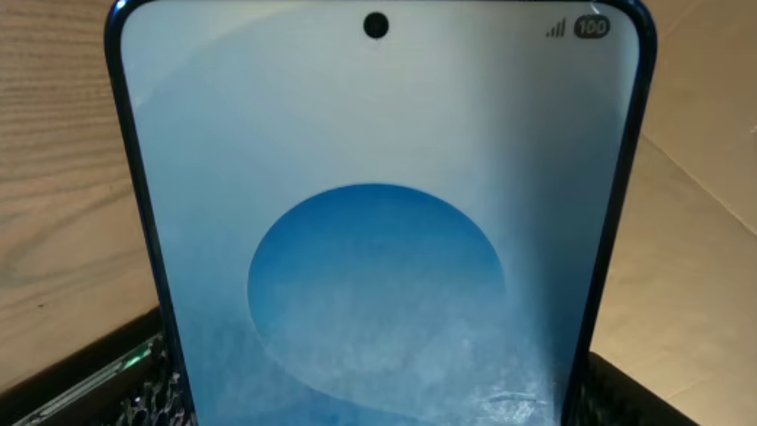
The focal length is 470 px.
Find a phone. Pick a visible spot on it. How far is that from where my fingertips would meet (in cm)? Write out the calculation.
Where the fingertips would meet: pixel (376, 375), depth: about 9.5 cm
Phone: pixel (382, 128), depth: about 6.9 cm
Forward = object depth - fingertip depth = 6.9 - 9.5 = -2.6 cm
Right of the fingertips: about 0.1 cm
Down from the fingertips: about -4.5 cm
Straight-line distance = sqrt(forward^2 + right^2 + down^2) = sqrt((-2.6)^2 + 0.1^2 + (-4.5)^2) = 5.2 cm
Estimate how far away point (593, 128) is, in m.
0.07
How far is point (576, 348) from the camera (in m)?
0.08
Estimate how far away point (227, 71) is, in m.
0.07
